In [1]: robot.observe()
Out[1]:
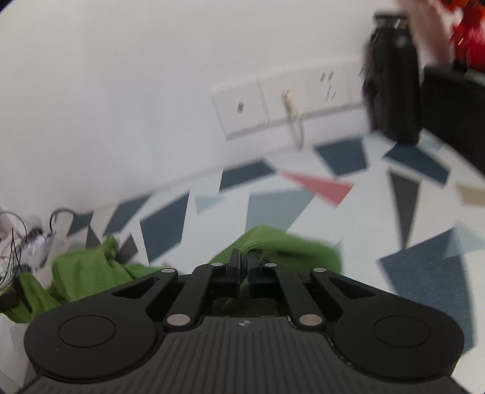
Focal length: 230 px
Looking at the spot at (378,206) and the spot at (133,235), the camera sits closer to the spot at (378,206).
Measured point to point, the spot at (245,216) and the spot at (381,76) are 34.2cm apart.
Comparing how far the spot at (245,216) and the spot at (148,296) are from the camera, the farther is the spot at (245,216).
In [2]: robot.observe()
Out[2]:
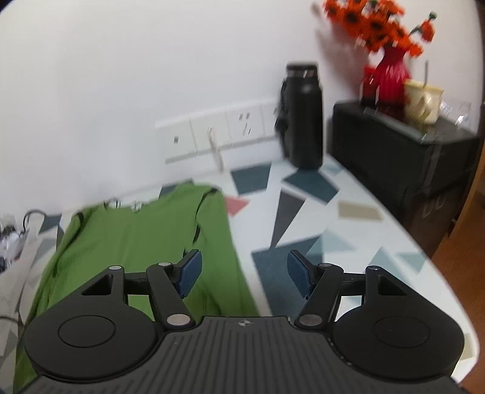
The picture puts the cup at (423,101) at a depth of 30.2cm.
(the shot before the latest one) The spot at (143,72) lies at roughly 32.7cm from the camera.
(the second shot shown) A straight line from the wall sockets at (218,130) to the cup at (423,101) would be 45.9cm long.
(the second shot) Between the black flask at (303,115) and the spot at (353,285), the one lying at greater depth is the black flask at (303,115).
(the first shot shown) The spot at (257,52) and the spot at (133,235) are 39.1cm apart.
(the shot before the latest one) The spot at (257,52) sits 32.2cm from the camera.
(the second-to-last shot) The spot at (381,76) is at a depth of 29.7cm.
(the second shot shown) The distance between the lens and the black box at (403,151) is 31.2cm.
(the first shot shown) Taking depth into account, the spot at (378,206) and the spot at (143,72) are 43.4cm apart.
